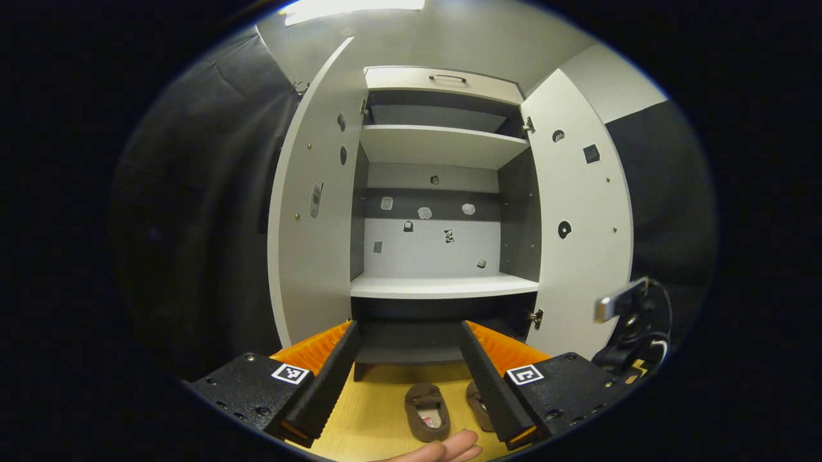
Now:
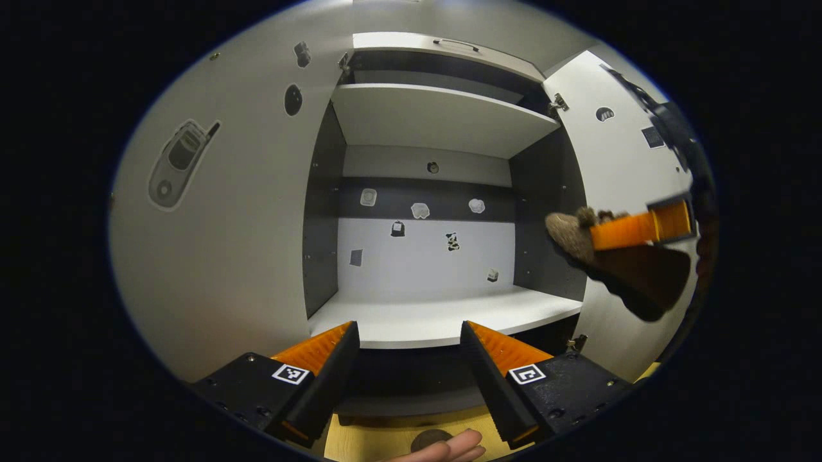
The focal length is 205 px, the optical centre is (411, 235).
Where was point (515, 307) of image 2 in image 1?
[495, 284]
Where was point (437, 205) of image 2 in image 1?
[437, 208]
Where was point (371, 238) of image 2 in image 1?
[388, 233]
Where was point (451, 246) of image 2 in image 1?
[448, 239]
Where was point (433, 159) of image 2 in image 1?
[435, 173]
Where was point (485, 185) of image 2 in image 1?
[476, 192]
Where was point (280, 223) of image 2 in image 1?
[342, 224]
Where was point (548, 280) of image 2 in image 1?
[521, 267]
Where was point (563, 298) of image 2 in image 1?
[529, 279]
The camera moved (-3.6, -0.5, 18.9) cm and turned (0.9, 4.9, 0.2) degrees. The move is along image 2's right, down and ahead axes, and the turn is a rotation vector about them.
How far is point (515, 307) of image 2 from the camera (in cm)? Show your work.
Same point in image 1: (495, 284)
Lens distortion: too large to triangulate
Depth by eye: about 34.3 cm
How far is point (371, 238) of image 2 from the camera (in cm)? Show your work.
Same point in image 1: (388, 233)
Lens distortion: small
With the camera's turn undone = (388, 233) rotated by (-0.9, -4.9, -0.2) degrees = (370, 236)
Disparity in y = 236 - 238 = -2 px, too small to triangulate
Depth by eye: about 50.9 cm
